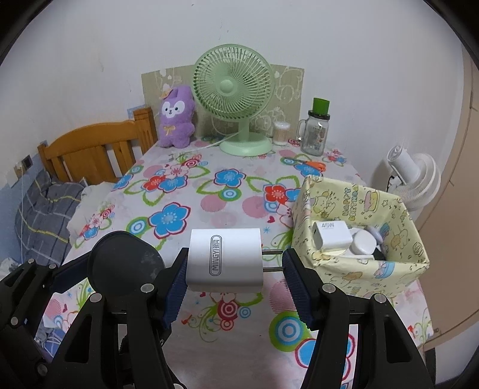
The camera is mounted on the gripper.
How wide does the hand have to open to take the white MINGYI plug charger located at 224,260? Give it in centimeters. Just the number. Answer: 4.4
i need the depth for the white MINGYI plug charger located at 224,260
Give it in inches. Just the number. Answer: 4.1
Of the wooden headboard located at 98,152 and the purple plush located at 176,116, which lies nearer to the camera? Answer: purple plush
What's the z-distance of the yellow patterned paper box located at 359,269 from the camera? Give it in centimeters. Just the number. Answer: 15.4
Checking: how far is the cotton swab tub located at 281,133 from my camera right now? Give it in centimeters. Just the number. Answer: 57.9
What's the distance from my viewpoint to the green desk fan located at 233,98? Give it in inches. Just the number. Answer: 15.6
